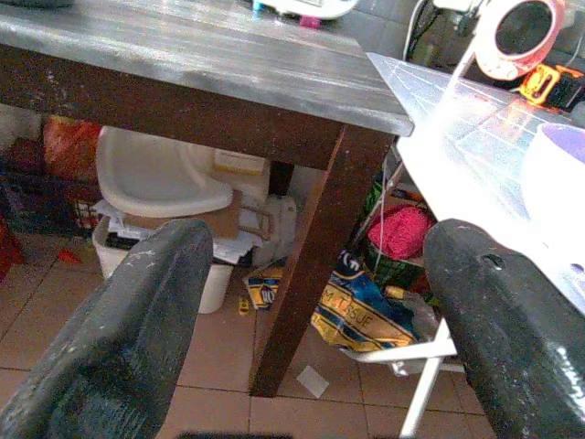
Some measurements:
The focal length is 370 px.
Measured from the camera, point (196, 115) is 0.42 m away.
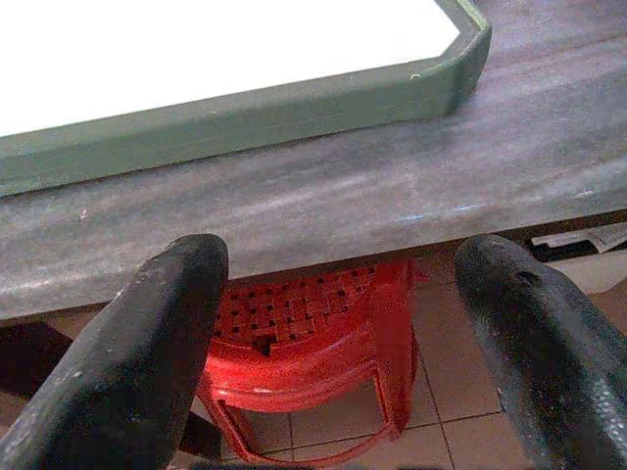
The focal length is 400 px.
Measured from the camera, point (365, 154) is 0.13 m away.
